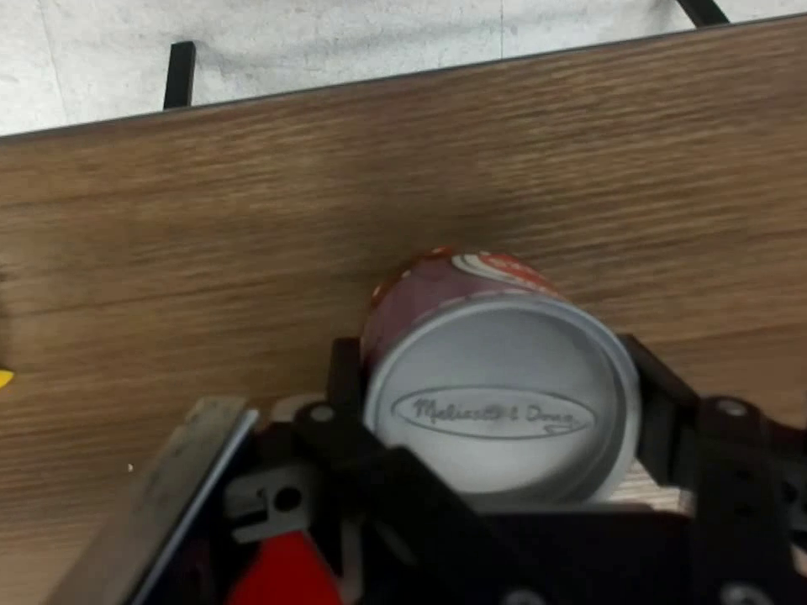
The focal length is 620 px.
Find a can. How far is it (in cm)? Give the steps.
Position in the image: (498, 395)
Endpoints: (376, 298), (625, 473)
Apparent size = √((625 − 376)² + (473 − 298)²) = 304 px
Physical size ≈ 7.3 cm
Distance = focal length × physical size / apparent size = 620 × 7.3 / 304 = 14.9 cm
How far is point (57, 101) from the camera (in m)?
0.936
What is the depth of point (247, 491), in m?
0.110
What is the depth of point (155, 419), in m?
0.243
